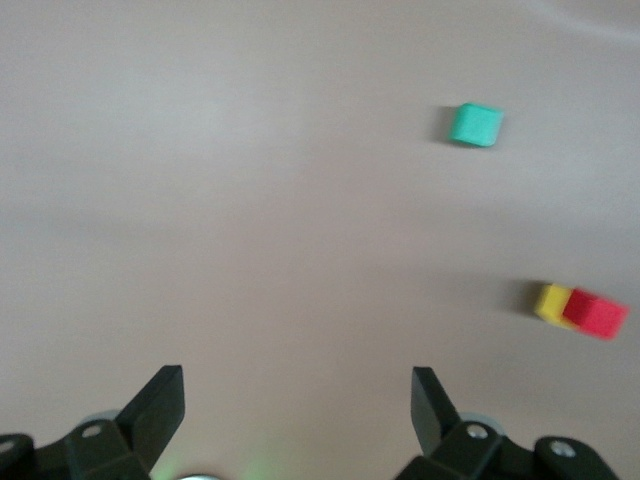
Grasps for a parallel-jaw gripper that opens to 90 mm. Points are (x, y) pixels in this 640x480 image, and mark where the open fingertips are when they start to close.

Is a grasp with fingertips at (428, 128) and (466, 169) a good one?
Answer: No

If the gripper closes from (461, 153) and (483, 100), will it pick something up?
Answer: Yes

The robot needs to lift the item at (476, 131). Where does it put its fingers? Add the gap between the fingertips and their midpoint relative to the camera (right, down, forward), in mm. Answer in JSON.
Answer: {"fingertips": [[460, 96], [481, 155]], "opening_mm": 87, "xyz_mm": [210, -166, 545]}

